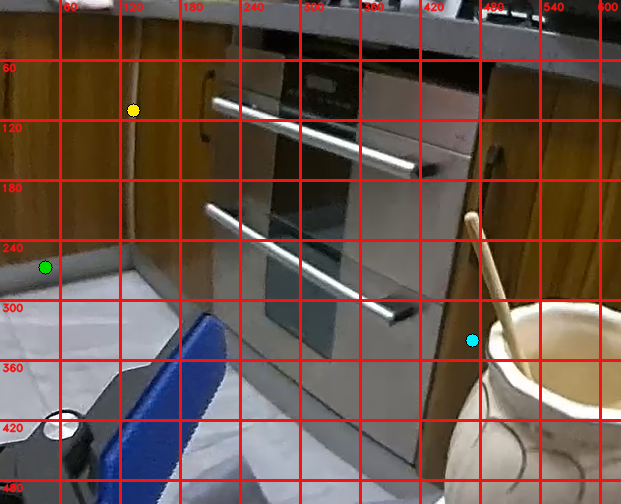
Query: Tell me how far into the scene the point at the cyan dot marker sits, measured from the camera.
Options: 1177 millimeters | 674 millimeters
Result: 674 millimeters
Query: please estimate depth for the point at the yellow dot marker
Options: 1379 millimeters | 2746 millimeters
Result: 1379 millimeters
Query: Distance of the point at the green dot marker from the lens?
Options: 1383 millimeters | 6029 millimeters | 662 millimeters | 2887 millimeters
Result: 1383 millimeters
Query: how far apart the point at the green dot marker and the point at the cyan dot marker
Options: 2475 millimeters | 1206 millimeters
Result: 1206 millimeters
